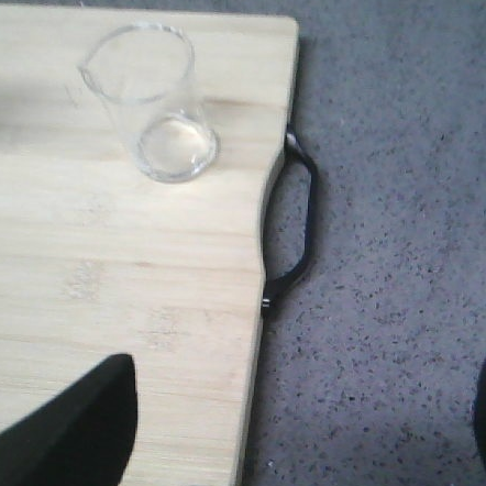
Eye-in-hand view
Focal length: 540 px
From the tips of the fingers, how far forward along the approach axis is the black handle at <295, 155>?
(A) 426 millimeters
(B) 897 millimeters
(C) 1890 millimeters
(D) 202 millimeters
(D) 202 millimeters
